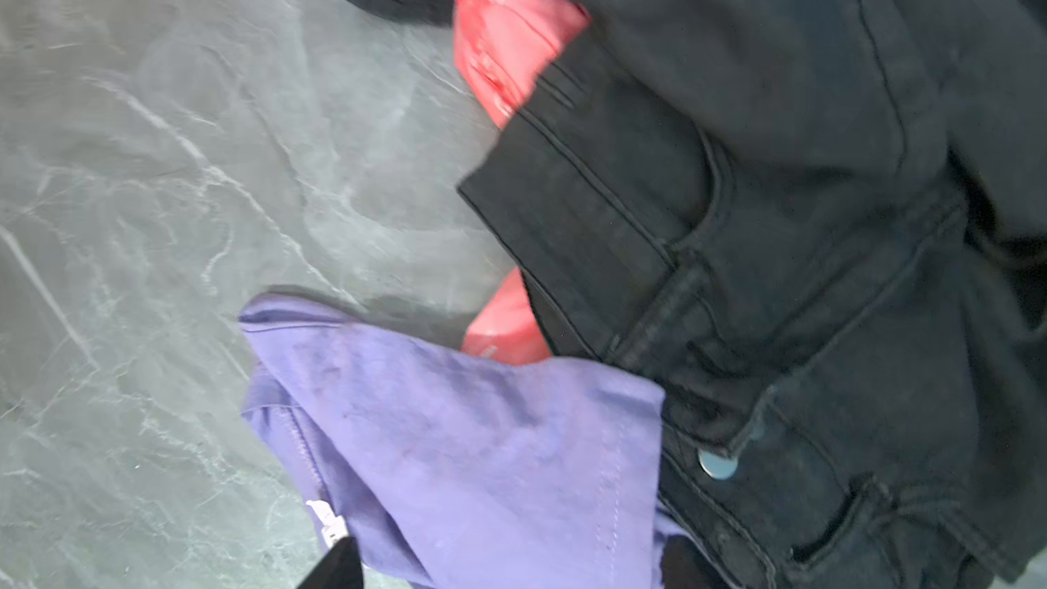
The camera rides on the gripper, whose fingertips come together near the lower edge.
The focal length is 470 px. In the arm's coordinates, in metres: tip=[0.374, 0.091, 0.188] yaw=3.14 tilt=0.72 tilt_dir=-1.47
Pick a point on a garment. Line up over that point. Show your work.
Garment: pixel (831, 193)
Where the gripper would land: (531, 485)
Error right in the picture ≈ 0.133 m
Error up in the picture ≈ 0.114 m
Picture right, in the arm's axes = (cos(yaw), sin(yaw)) = (cos(3.14), sin(3.14)) = (-1.000, 0.002)
Picture up, in the arm's axes = (-sin(yaw), cos(yaw)) = (-0.002, -1.000)
Move = error right · picture right + error up · picture up = 0.133 · (-1.000, 0.002) + 0.114 · (-0.002, -1.000) = (-0.133, -0.114) m
Goal = tip + move = (0.374, 0.091) + (-0.133, -0.114) = (0.241, -0.023) m
Distance to move = √((-0.133)² + (-0.114)²) = 0.175 m
Lined up before moving (within 0.02 m)? 0.175 ≥ 0.02, so no
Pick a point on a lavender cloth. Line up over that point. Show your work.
Lavender cloth: pixel (483, 469)
Where the gripper would land: (531, 485)
Error right in the picture ≈ -0.022 m
Error up in the picture ≈ 0.005 m
Picture right, in the arm's axes = (cos(yaw), sin(yaw)) = (cos(3.14), sin(3.14)) = (-1.000, 0.002)
Picture up, in the arm's axes = (-sin(yaw), cos(yaw)) = (-0.002, -1.000)
Move = error right · picture right + error up · picture up = -0.022 · (-1.000, 0.002) + 0.005 · (-0.002, -1.000) = (0.022, -0.005) m
Goal = tip + move = (0.374, 0.091) + (0.022, -0.005) = (0.396, 0.086) m
Distance to move = √(0.022² + (-0.005)²) = 0.023 m
Lined up before moving (within 0.02 m)? 0.023 ≥ 0.02, so no
